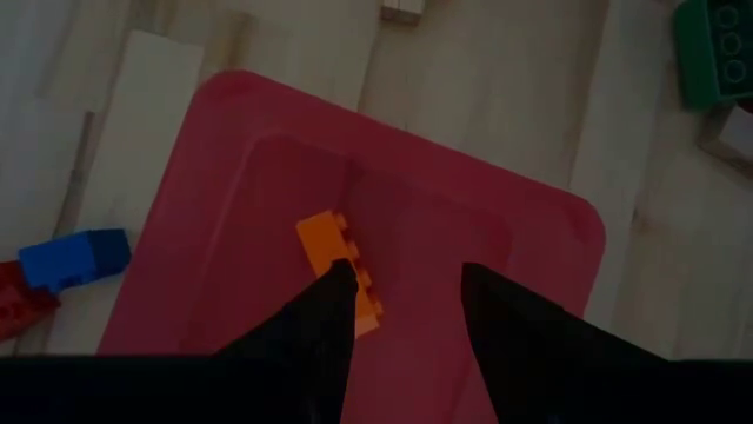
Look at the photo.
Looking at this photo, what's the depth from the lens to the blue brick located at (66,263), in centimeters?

18.0 centimeters

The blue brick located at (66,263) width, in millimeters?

24 millimeters

